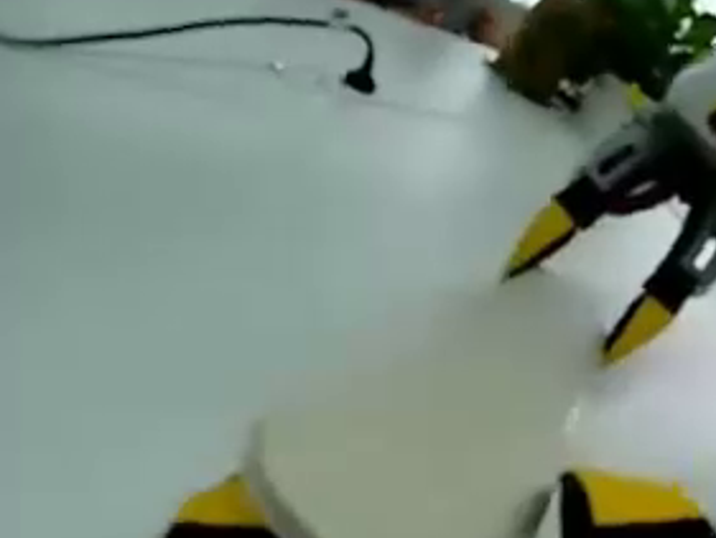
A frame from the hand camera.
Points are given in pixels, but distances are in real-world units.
How far from the spot at (378,187) is the spot at (416,144)? 122 mm
Who is nearer to the camera, the spot at (416,144) or the spot at (661,312)? the spot at (661,312)
I'd like to know how much farther the spot at (592,67) is than the spot at (258,401) from where the camera is. 736 mm
Is it more than 500 mm from the camera to the spot at (378,187)? (Y/N) N
closer to camera: the spot at (133,457) or the spot at (472,256)? the spot at (133,457)
